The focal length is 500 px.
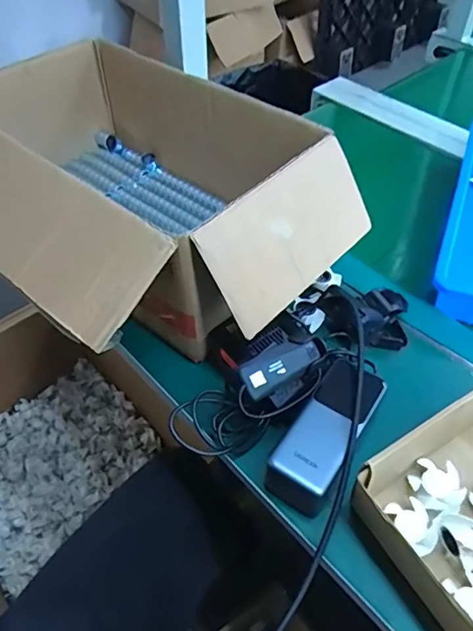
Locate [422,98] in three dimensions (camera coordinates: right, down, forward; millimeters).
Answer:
(408, -476, 1099)

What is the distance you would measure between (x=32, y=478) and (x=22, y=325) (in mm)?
321

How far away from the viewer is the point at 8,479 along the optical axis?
1.047 metres

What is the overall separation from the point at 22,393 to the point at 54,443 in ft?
0.479

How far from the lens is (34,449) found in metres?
1.067

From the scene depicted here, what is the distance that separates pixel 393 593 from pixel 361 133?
113.3 cm

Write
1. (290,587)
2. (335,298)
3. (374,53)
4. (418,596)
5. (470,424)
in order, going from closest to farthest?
1. (418,596)
2. (470,424)
3. (335,298)
4. (290,587)
5. (374,53)

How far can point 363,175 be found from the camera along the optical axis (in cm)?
135.2

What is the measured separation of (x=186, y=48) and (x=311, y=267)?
32.2cm

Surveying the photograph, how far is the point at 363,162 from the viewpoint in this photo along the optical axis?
1324 millimetres

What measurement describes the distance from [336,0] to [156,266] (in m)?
2.213

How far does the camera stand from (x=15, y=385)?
3.652 feet

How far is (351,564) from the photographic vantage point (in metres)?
0.416

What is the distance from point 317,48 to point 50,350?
71.50 inches

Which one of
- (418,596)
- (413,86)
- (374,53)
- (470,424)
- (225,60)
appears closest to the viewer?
(418,596)

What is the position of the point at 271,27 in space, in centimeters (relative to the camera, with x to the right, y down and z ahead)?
(14.6, -119.8, 208.0)

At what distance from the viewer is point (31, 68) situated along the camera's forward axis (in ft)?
1.988

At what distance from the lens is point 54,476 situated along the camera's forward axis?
3.463 feet

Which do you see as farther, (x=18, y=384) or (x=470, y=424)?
(x=18, y=384)

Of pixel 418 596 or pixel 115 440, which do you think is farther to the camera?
pixel 115 440

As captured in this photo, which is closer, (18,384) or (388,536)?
(388,536)

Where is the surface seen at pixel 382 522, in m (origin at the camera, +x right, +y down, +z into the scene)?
(0.121, 0.172, 0.414)

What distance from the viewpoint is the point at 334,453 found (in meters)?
0.408
